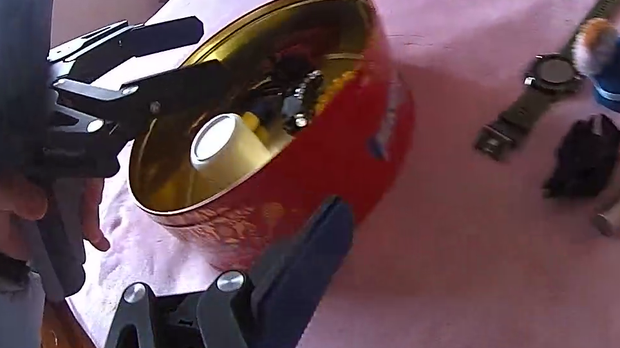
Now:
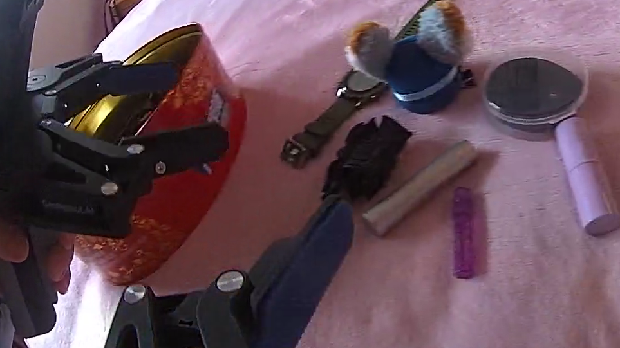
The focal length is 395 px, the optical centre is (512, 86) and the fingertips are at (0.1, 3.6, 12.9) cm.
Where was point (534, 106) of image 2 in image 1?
out of view
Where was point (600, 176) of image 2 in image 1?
out of view
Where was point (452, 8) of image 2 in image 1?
out of view
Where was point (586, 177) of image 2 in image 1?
out of view
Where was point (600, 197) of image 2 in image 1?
out of view
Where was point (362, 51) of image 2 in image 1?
[598, 50]
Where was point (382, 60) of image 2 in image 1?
[608, 60]
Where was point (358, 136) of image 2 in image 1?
[578, 134]
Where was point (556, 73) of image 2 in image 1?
out of view
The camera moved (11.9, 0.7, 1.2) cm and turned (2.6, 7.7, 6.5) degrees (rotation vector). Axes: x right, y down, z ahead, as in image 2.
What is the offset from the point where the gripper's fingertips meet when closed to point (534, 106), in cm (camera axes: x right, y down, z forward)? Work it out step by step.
In image 1: out of view, so can't triangulate
Estimated depth ≈ 26.0 cm
Right of the camera = (x - centre x) * depth / focal length = (534 - 512) * 26.0 / 395 = 1.4 cm
Down from the camera = (y - centre y) * depth / focal length = (106 - 86) * 26.0 / 395 = 1.3 cm
Offset = (right, down, depth) - fingertips = (1.4, 1.3, 26.0) - (0.1, 3.6, 12.9) = (1.3, -2.3, 13.1) cm
Between the fingers? no
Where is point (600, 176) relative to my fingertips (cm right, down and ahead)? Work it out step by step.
In image 1: out of view, so can't triangulate
Estimated depth ≈ 21.6 cm
Right of the camera ≈ 5.0 cm
Down from the camera ≈ 5.1 cm
Offset = (right, down, depth) - fingertips = (5.0, 5.1, 21.6) - (0.1, 3.6, 12.9) = (4.9, 1.5, 8.7) cm
Between the fingers? no
